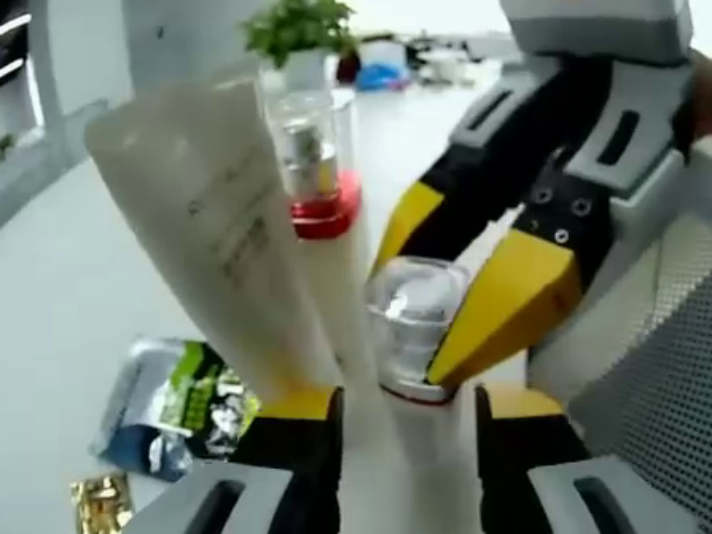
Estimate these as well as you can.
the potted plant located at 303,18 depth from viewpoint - 75cm.
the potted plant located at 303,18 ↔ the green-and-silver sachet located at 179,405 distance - 95cm.
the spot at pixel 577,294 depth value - 7cm.
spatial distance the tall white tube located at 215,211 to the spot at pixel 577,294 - 9cm.
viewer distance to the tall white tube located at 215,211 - 7cm.
